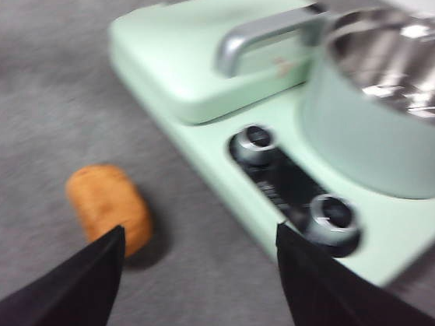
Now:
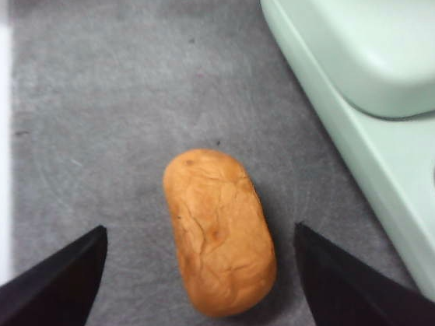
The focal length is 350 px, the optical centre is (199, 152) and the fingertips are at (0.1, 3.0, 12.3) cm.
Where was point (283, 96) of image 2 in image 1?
[144, 127]
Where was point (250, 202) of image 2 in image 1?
[125, 186]
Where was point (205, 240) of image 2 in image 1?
[100, 212]
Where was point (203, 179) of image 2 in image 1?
[93, 179]
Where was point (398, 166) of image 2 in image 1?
[207, 148]
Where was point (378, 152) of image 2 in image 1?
[197, 143]
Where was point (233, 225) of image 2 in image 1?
[116, 200]
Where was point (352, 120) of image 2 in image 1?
[182, 129]
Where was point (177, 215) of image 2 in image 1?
[78, 204]
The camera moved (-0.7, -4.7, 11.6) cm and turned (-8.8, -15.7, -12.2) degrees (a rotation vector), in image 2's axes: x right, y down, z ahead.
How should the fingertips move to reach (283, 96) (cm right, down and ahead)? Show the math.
In image 1: (144, 127)
Lens distortion: small
Corrected for the turn = (144, 127) rotated by (8.8, 15.7, 12.2) degrees = (252, 71)
Shift in x = 252 - 283 = -31 px
Pixels from centre = 252 - 199 = 53 px
Depth = (focal length * move right - pixels from centre * move ahead) / shift = (350 * (-0.7) - 53 * 11.6) / (-31) = (-245 - 614.8) / (-31) = -859.8 / (-31) = 27.7 cm
Right of the camera = (x - centre x) * depth / focal length = (283 - 199) * 27.7 / 350 = 6.6 cm
Down from the camera = (y - centre y) * depth / focal length = (96 - 152) * 27.7 / 350 = -4.4 cm
From the fingertips = (right, down, depth) - fingertips = (6.6, -4.4, 27.7) - (0.1, 3.0, 12.3) = (6.5, -7.4, 15.4) cm
Between the fingers? no
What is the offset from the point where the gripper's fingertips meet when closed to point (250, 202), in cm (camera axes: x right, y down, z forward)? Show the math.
In image 1: (125, 186)
Lens distortion: small
Corrected for the turn = (125, 186) rotated by (8.8, 15.7, 12.2) degrees = (222, 126)
Shift in y = 126 - 202 = -76 px
Pixels from centre = 126 - 152 = -26 px
Depth = (focal length * move down - pixels from centre * move ahead) / shift = (350 * (-4.7) - (-26) * 11.6) / (-76) = (-1645 - (-301.6)) / (-76) = -1343.4 / (-76) = 17.7 cm
Right of the camera = (x - centre x) * depth / focal length = (250 - 199) * 17.7 / 350 = 2.6 cm
Down from the camera = (y - centre y) * depth / focal length = (202 - 152) * 17.7 / 350 = 2.5 cm
From the fingertips = (right, down, depth) - fingertips = (2.6, 2.5, 17.7) - (0.1, 3.0, 12.3) = (2.5, -0.5, 5.4) cm
Between the fingers? no
